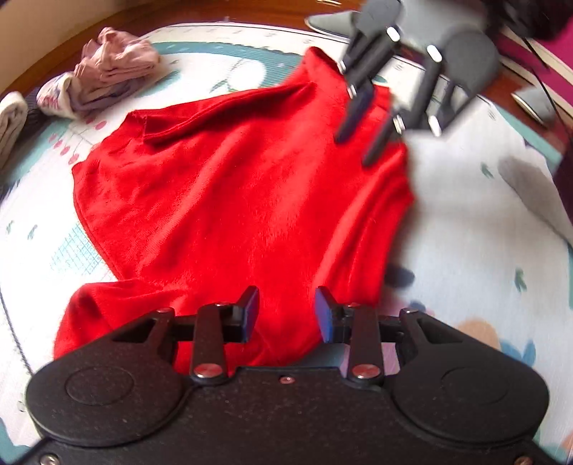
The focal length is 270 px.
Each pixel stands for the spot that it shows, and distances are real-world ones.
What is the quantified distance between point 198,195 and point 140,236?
76 millimetres

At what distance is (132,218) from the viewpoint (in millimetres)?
259

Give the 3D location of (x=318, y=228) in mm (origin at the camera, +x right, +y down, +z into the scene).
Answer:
(28, -2, 245)

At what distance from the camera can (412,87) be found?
43.4 centimetres

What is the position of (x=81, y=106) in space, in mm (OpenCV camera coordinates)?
(-356, -213, 318)

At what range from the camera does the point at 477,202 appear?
29.0 cm

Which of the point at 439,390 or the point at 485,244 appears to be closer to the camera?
the point at 439,390

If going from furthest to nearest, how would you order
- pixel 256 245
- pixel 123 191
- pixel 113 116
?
1. pixel 113 116
2. pixel 123 191
3. pixel 256 245

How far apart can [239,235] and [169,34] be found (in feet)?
2.720

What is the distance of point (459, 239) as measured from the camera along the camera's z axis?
0.855 feet

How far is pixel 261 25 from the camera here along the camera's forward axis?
0.621m

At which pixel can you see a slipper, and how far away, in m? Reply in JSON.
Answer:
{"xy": [332, 25], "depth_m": 0.524}

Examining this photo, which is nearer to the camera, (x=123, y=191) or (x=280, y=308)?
(x=280, y=308)

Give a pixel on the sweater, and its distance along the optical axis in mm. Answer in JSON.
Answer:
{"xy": [233, 214], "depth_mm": 259}

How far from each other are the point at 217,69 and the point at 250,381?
55.2 centimetres

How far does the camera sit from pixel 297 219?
244 millimetres

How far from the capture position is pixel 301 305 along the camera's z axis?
0.686 ft

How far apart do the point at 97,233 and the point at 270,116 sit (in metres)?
0.262

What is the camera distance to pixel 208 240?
0.799ft
